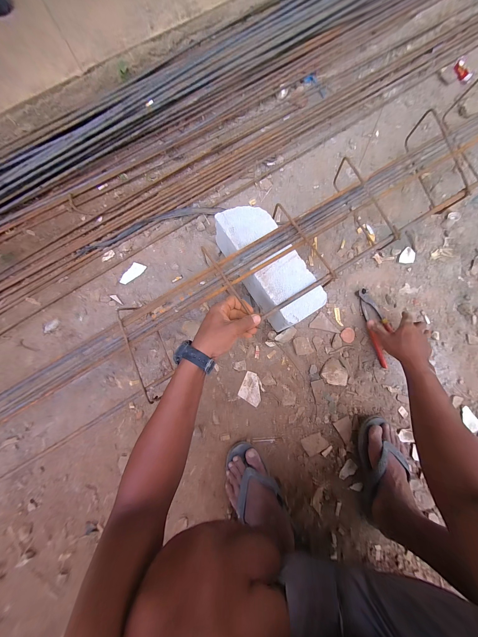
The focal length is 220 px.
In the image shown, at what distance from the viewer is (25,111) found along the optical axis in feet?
2.230

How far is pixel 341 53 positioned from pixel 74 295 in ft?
3.822

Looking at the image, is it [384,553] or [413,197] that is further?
[413,197]

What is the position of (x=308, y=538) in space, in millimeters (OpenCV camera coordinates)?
(165, 525, 521)

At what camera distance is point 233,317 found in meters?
0.427

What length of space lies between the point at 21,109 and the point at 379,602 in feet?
4.766

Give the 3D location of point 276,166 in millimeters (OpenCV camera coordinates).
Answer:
(121, -484, 698)

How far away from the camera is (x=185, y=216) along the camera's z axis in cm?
67.3

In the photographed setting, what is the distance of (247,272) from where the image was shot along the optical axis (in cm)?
43.4

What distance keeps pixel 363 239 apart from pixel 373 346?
0.315 meters

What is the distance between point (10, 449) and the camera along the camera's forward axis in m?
0.576

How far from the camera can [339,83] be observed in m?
0.723

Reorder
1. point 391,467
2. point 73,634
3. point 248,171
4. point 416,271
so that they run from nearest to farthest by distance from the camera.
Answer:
point 73,634 → point 391,467 → point 416,271 → point 248,171

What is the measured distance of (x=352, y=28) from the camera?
0.717 meters

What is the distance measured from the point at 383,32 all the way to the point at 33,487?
1722 mm

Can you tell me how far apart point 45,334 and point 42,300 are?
0.326 feet

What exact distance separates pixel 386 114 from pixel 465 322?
0.693m

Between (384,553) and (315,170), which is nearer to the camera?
(384,553)

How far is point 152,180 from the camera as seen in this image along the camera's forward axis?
698mm

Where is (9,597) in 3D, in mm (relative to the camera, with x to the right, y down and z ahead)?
(-537, 653, 512)

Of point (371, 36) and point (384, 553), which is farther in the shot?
point (371, 36)

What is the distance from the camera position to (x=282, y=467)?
1.832 feet

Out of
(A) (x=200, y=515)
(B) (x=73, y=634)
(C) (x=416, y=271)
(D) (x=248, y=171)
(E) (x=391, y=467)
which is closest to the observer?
(B) (x=73, y=634)
